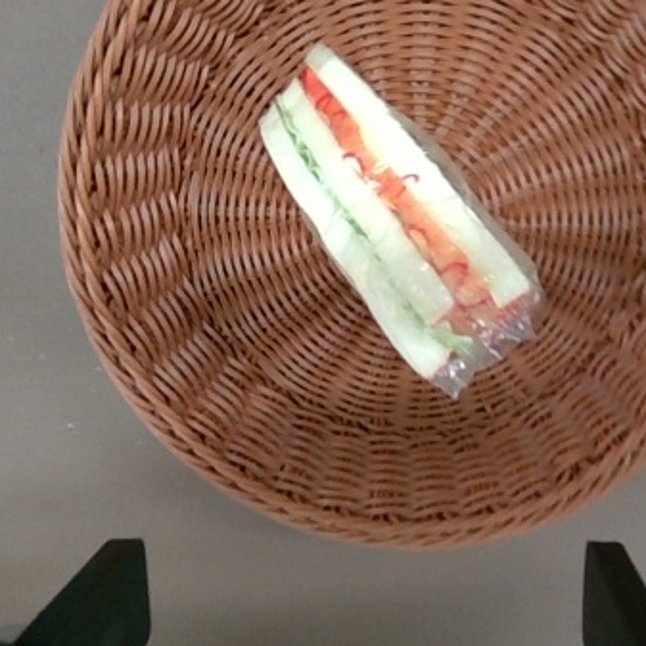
In the picture, is moving to the round reddish-brown basket at pixel (633,75) from the centre a move away from or towards the right edge?

towards

If the round reddish-brown basket at pixel (633,75) were slid sideways to the nearer side edge of the photo, which edge would it reach, left or right?

right

